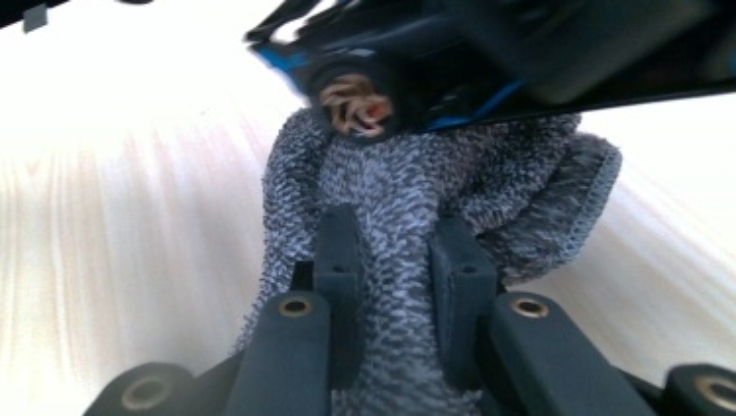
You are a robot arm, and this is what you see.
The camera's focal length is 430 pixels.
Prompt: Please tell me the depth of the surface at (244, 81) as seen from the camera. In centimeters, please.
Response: 25.5

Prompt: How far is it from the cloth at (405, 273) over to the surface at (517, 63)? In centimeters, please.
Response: 4.4

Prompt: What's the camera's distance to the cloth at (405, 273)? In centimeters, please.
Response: 8.7

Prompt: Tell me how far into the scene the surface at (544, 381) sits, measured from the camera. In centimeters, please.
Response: 5.4

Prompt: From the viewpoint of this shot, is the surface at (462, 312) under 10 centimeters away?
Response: yep

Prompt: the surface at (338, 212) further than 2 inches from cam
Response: yep

